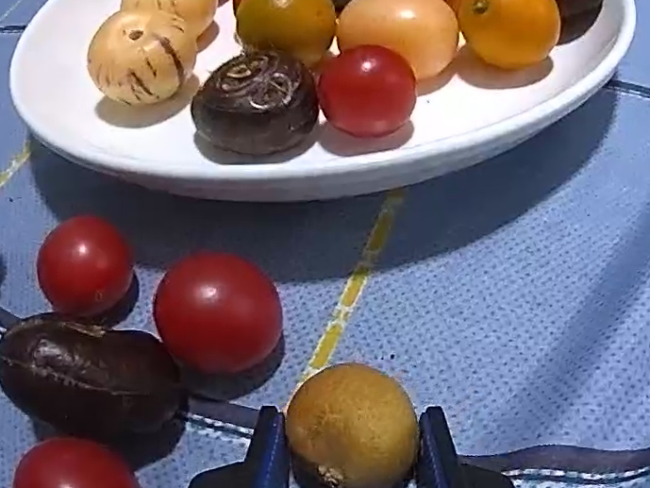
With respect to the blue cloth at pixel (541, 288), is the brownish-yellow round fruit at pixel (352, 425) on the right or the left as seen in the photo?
left
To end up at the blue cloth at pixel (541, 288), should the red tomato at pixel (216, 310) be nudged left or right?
right
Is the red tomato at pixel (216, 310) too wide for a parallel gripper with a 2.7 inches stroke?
nope
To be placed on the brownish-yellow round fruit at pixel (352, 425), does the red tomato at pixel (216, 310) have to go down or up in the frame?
down
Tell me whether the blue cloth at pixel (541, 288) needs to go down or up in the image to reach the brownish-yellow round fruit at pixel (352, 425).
down
